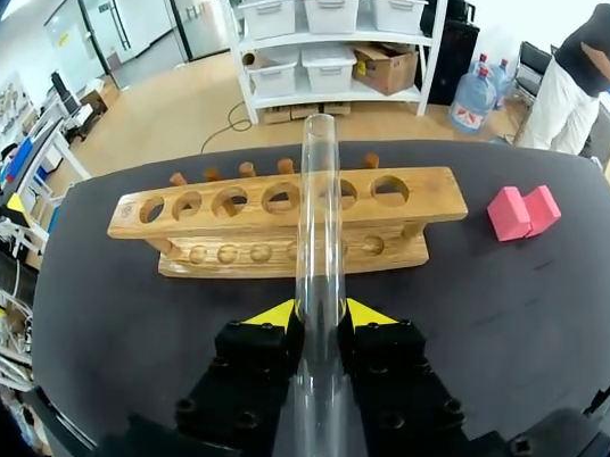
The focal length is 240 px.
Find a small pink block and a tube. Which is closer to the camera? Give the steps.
Small pink block: at (508, 210), depth: about 18.3 cm
Tube: at (321, 384), depth: about 8.2 cm
Compare the depths: 8.2 < 18.3
Closer: tube
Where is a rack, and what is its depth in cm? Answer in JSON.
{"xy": [240, 43], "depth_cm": 98.8}
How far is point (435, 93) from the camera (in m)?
1.475
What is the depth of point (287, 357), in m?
0.070
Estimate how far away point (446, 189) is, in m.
0.128
